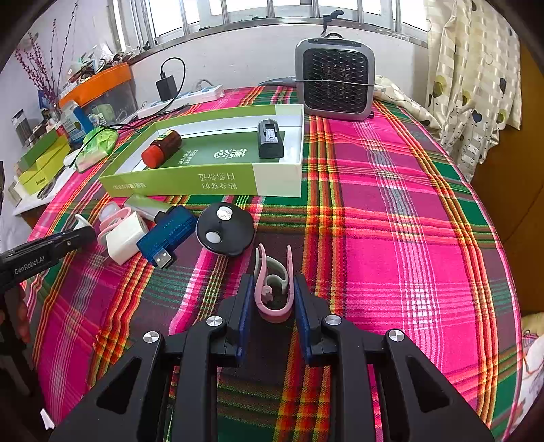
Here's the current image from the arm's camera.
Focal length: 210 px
1. Report the depth value at the surface at column 296, row 401. Report lengths in inches. Roughly is fine. Tell me briefly.
That's 3 inches.
2. Of the surface at column 173, row 101 and the surface at column 124, row 253, which one is farther from the camera? Tell me briefly.
That would be the surface at column 173, row 101.
3. What distance separates the surface at column 293, row 190 from the camera (inches)? Roughly is fine. Tell me briefly.
About 7 inches from the camera.
4. What's the distance to the surface at column 231, row 153 from the camera position (inches)? Roughly is fine. Tell me briefly.
Its depth is about 9 inches.
5. what depth is the surface at column 386, row 233 at
Report lengths in inches. Roughly is fine. Tell me briefly.
Approximately 6 inches.
6. The surface at column 159, row 70 is less than 10 inches from camera, true? Answer yes or no.
no
7. Please estimate how far the surface at column 386, row 233 lies from the surface at column 293, row 190. Report lengths in inches. Roughly is fine. Tell me briefly.
Roughly 3 inches in a straight line.
